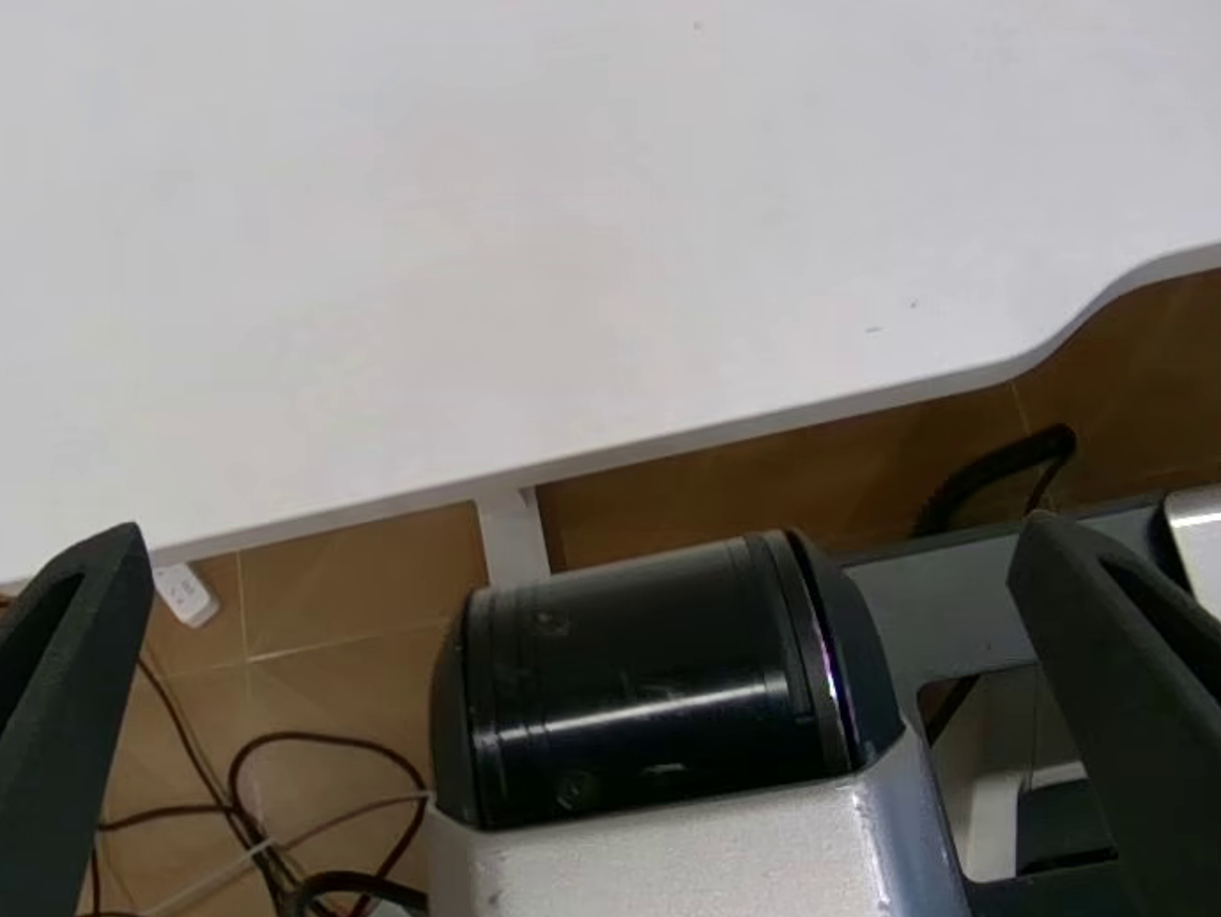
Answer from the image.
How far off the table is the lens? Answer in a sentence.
The lens's height over the table is 36.0 cm.
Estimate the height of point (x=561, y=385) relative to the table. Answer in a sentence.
Relative to the table, the height of point (x=561, y=385) is 0.0 cm.
